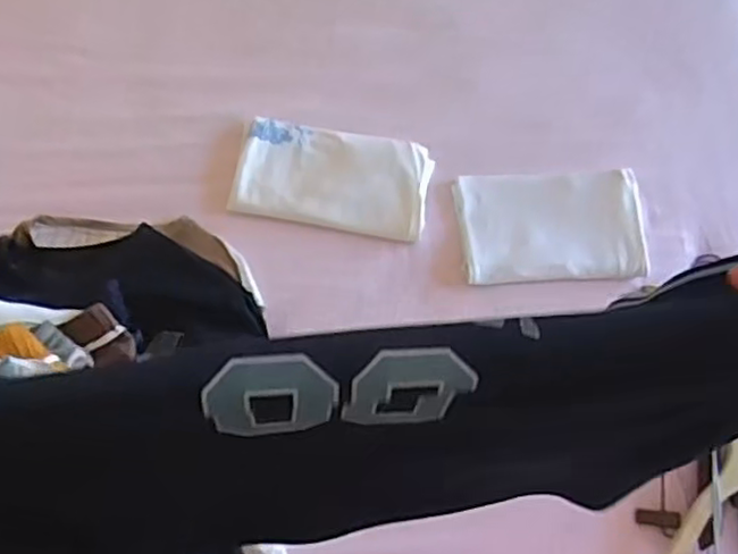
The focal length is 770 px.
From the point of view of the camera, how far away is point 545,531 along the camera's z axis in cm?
85.3

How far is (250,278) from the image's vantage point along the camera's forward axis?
94.0cm

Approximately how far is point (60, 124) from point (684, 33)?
921 millimetres

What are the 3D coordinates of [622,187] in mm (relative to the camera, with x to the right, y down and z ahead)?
(339, -119, 1025)

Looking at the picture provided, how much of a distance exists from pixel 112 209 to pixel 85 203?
0.122 feet

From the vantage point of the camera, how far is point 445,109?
110.0cm

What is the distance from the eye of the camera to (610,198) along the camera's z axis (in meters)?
1.01

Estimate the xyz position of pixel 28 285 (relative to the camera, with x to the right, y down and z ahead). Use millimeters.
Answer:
(-409, 10, 922)

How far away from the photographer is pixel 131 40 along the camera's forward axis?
1.14 metres

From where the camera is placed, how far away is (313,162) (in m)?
1.01

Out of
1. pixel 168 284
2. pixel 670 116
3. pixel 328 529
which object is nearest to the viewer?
pixel 328 529

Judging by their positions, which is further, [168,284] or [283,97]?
[283,97]

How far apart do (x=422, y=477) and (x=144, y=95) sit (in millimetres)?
750

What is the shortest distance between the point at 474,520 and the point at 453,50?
0.68 m

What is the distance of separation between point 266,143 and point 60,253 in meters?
0.29

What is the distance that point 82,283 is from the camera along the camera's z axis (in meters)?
0.94

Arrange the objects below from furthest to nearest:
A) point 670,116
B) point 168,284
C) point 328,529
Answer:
point 670,116, point 168,284, point 328,529

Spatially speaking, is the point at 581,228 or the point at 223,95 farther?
the point at 223,95

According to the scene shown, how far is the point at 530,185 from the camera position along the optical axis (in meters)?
1.01

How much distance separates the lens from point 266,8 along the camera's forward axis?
116.8 cm

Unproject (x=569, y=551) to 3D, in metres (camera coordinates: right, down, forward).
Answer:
(0.222, 0.304, 0.849)

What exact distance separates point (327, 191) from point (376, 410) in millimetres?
596
